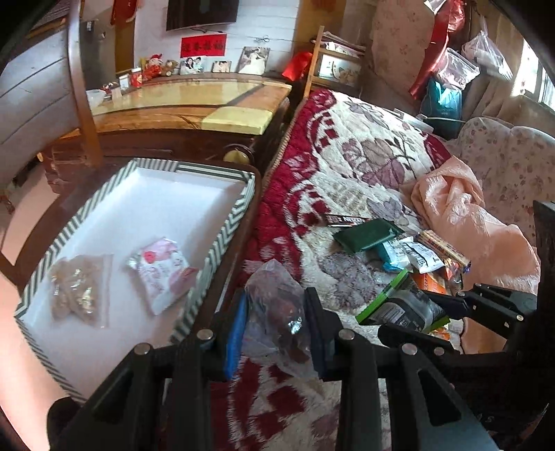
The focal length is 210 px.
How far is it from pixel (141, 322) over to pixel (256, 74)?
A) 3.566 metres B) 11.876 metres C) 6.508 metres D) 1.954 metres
D
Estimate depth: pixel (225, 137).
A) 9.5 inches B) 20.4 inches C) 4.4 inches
B
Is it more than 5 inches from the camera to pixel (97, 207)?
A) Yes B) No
A
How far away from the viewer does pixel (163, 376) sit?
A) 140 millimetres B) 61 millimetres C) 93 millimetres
B
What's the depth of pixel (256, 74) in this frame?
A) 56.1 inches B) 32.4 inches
A
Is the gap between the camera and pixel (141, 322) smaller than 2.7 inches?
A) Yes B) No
B
